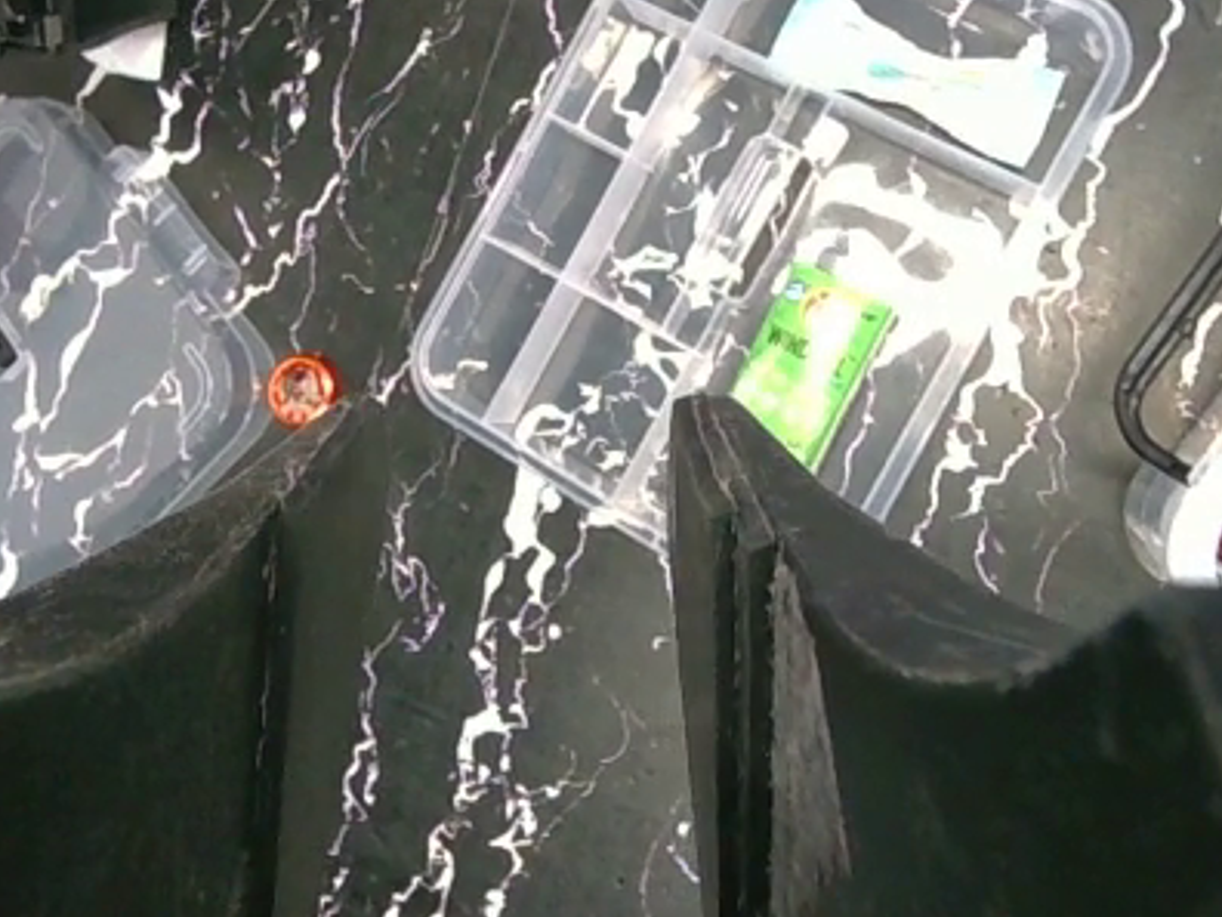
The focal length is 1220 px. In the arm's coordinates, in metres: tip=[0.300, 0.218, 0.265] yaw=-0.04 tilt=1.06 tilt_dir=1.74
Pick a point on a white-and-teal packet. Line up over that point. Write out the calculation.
White-and-teal packet: pixel (914, 69)
Going straight down, the gripper lands at: (815, 442)
Offset right in the picture ≈ 0.035 m
Offset up in the picture ≈ 0.116 m
Picture right, in the arm's axes = (cos(yaw), sin(yaw)) = (cos(-0.04), sin(-0.04)) = (0.999, -0.040)
Picture up, in the arm's axes = (-sin(yaw), cos(yaw)) = (0.040, 0.999)
Move = offset right × picture right + offset up × picture up = 0.035 × (0.999, -0.040) + 0.116 × (0.040, 0.999) = (0.040, 0.114) m
Goal = tip + move = (0.300, 0.218) + (0.040, 0.114) = (0.340, 0.332) m
Distance to move = √(0.040² + 0.114²) = 0.121 m
Already lined up (within 0.02 m)? 0.121 ≥ 0.02, so no
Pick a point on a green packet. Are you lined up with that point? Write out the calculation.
Green packet: pixel (813, 356)
Going straight down, the gripper lands at: (815, 442)
Offset right in the picture ≈ 0.003 m
Offset up in the picture ≈ 0.025 m
Picture right, in the arm's axes = (cos(yaw), sin(yaw)) = (cos(-0.04), sin(-0.04)) = (0.999, -0.040)
Picture up, in the arm's axes = (-sin(yaw), cos(yaw)) = (0.040, 0.999)
Move = offset right × picture right + offset up × picture up = 0.003 × (0.999, -0.040) + 0.025 × (0.040, 0.999) = (0.004, 0.025) m
Goal = tip + move = (0.300, 0.218) + (0.004, 0.025) = (0.304, 0.243) m
Distance to move = √(0.004² + 0.025²) = 0.025 m
Lined up (within 0.02 m)? 0.025 ≥ 0.02, so no
